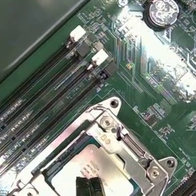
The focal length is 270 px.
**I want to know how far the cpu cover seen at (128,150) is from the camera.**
Approx. 18.2 cm.

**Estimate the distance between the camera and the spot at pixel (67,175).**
Approx. 17.7 cm.

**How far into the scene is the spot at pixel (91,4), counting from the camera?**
Approx. 18.3 cm.

